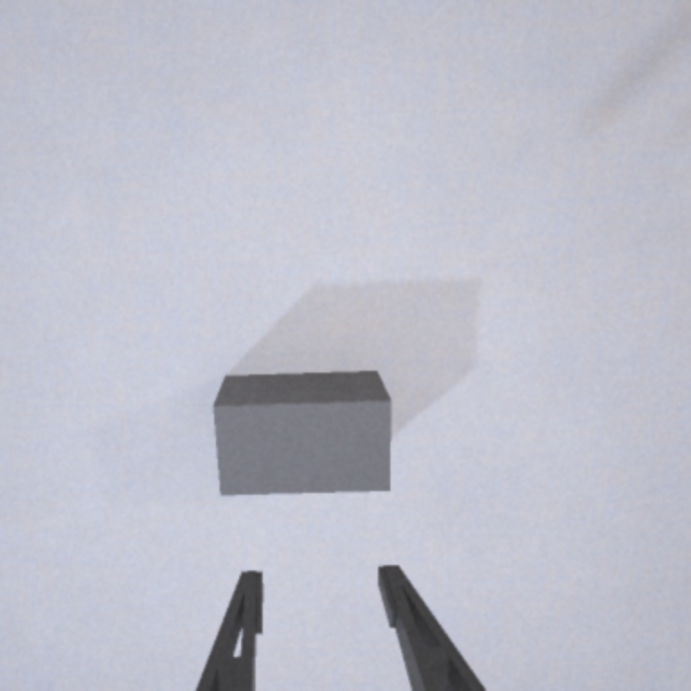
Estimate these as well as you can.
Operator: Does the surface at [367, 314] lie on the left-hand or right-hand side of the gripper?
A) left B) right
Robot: B
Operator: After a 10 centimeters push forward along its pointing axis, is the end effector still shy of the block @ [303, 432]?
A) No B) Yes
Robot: A
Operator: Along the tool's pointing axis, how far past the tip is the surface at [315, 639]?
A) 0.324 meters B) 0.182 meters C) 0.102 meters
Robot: C
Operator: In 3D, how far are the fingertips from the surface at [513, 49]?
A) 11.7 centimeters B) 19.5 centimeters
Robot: B
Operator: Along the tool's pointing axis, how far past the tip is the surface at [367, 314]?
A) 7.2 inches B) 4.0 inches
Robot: B
